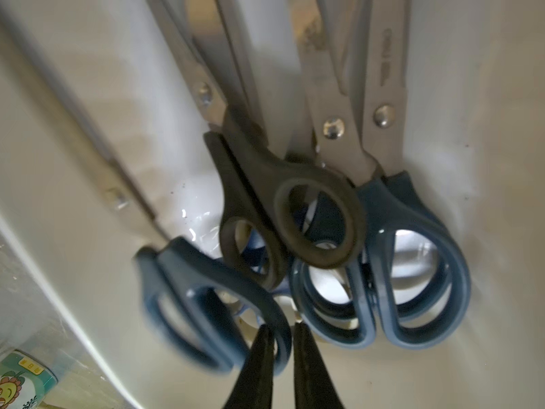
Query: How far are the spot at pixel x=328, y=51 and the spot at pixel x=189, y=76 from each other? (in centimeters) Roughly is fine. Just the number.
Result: 5
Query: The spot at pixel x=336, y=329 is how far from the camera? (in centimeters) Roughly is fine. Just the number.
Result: 11
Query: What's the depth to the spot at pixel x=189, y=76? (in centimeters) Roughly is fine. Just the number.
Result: 9
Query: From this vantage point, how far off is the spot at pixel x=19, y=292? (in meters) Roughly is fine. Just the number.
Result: 0.27
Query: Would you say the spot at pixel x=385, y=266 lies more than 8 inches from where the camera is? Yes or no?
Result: no
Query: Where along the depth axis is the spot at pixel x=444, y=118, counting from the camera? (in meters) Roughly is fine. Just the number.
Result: 0.08
